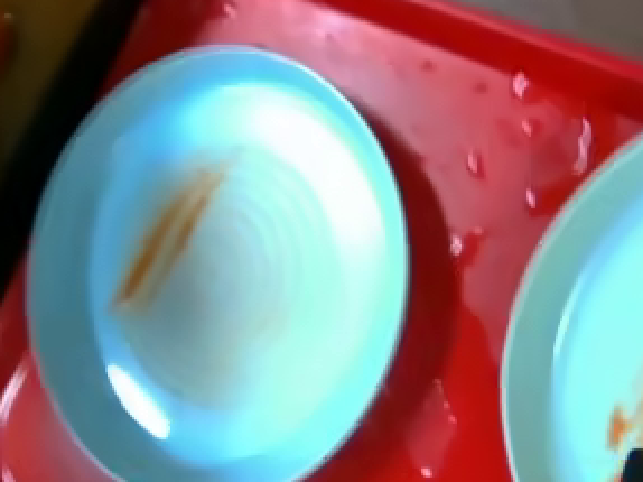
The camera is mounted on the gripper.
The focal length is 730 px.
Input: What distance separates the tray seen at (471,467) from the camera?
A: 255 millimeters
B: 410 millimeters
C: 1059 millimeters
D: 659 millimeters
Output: A
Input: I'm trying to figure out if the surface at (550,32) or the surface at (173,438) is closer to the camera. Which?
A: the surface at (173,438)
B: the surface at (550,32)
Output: B
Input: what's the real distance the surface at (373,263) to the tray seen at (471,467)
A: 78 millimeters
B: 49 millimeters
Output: A
